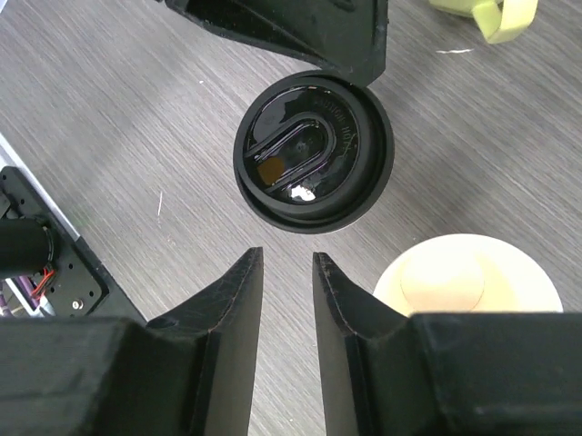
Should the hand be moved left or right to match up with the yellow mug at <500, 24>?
Right
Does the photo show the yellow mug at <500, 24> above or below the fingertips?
Above
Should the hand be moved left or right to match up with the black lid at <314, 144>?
Right
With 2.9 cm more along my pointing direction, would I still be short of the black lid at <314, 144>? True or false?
True
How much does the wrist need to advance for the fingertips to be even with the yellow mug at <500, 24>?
111 mm
